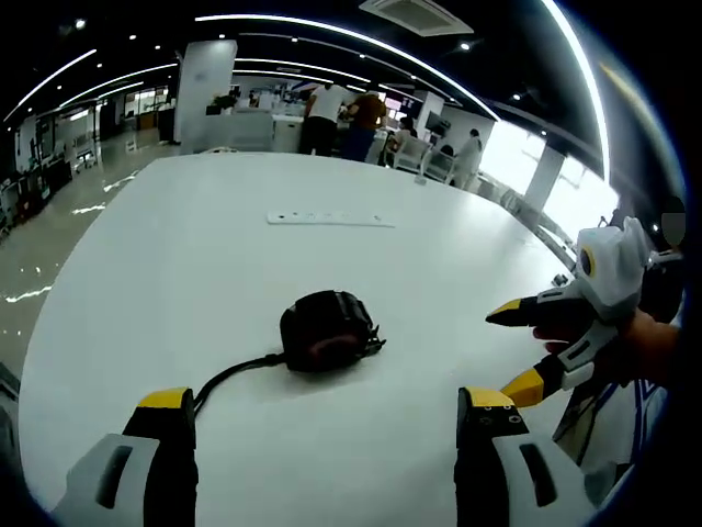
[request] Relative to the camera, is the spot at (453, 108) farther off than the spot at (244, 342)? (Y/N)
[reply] Y
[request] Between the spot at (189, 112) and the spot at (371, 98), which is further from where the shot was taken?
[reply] The spot at (189, 112)
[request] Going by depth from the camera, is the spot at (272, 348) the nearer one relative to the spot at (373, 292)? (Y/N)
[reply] Y
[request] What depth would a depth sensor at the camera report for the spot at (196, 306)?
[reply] 9.9 in
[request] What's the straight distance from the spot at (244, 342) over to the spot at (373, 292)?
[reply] 7.8 in
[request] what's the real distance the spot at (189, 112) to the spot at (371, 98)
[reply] 132.0 in
